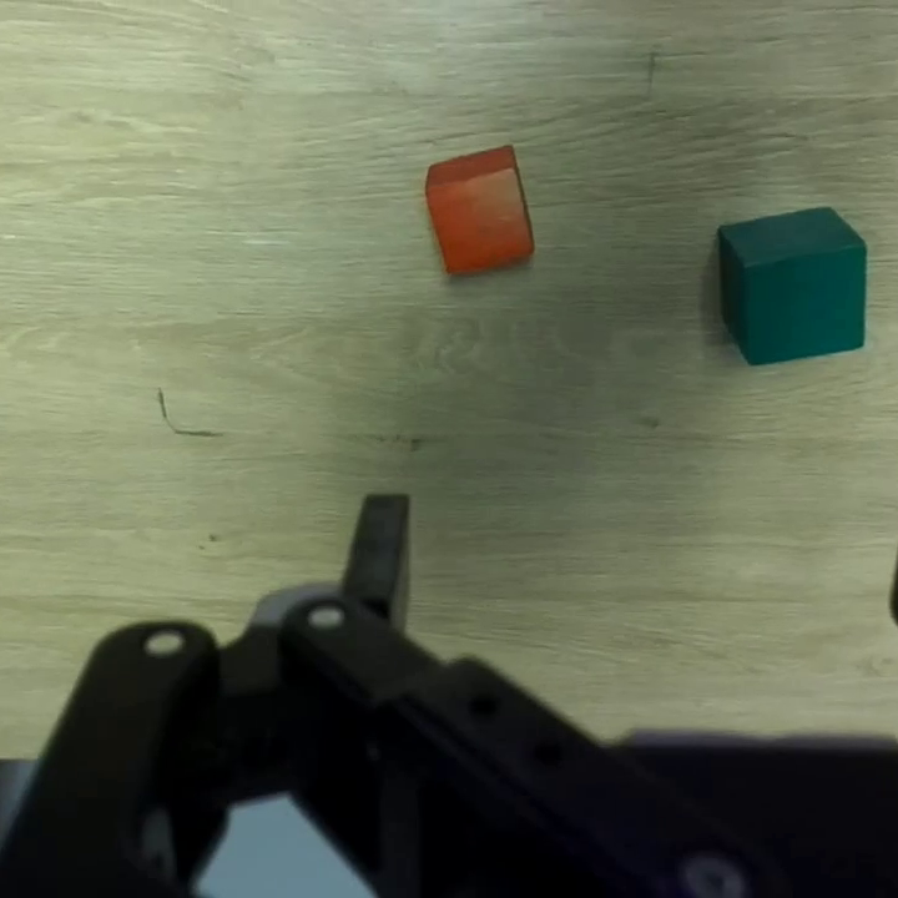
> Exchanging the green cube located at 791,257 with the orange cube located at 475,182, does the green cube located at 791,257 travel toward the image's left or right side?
Left
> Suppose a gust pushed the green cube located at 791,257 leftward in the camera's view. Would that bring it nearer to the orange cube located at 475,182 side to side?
Yes
